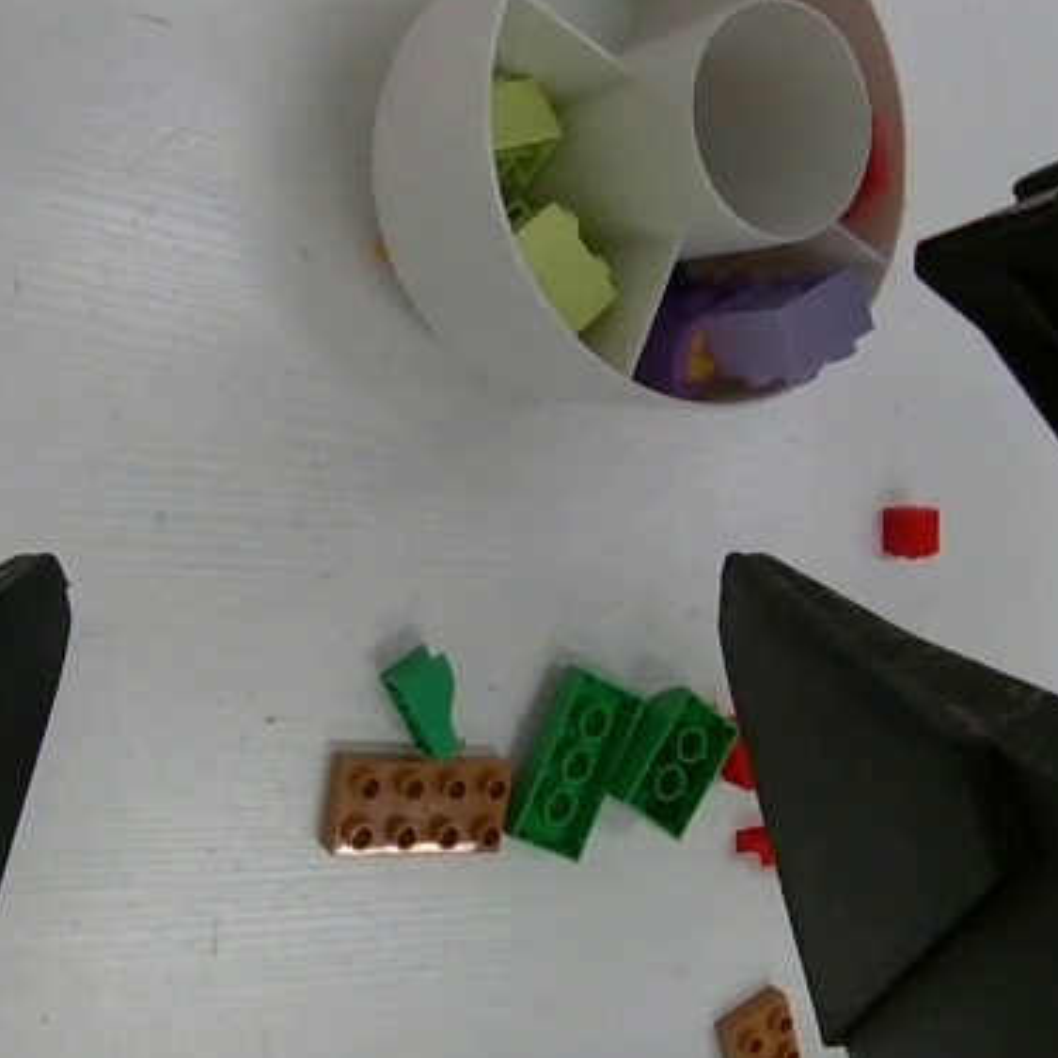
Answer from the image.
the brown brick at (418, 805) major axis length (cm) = 6
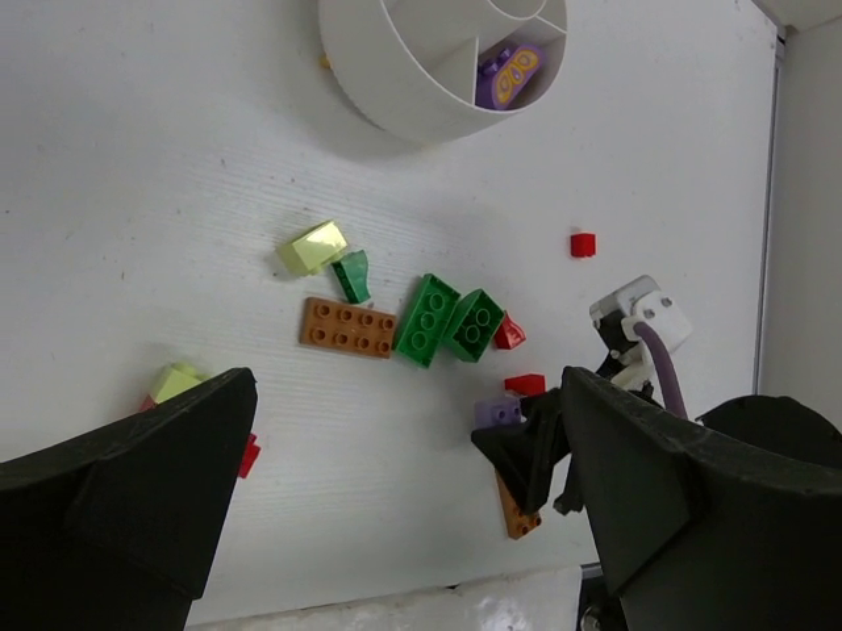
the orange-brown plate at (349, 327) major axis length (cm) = 6
